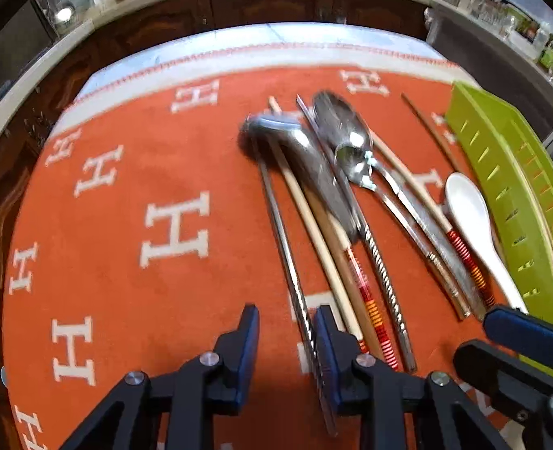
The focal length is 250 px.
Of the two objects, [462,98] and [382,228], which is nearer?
[382,228]

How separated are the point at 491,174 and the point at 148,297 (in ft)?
0.876

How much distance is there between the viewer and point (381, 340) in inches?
4.38

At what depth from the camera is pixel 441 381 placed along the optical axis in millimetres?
56

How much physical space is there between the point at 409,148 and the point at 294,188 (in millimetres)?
108

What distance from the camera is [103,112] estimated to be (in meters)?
0.220

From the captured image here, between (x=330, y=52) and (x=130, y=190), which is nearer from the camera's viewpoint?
(x=130, y=190)

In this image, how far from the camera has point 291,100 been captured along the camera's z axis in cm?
20.3

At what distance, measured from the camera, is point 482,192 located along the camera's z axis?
0.528ft

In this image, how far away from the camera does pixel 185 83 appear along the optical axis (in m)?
0.227

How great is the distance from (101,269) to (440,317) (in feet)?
0.710

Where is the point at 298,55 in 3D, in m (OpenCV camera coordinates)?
(0.024, -0.205, 0.250)

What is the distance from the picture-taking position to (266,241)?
0.141 m

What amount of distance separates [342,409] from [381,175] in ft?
0.480

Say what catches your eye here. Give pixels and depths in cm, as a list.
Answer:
- orange cloth (130, 284): 13.0 cm
- twisted metal chopstick (298, 293): 12.6 cm

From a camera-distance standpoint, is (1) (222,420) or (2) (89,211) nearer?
(1) (222,420)

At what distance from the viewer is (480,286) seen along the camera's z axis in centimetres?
12.1

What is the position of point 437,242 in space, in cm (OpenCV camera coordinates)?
(10.4, 0.9, 13.7)
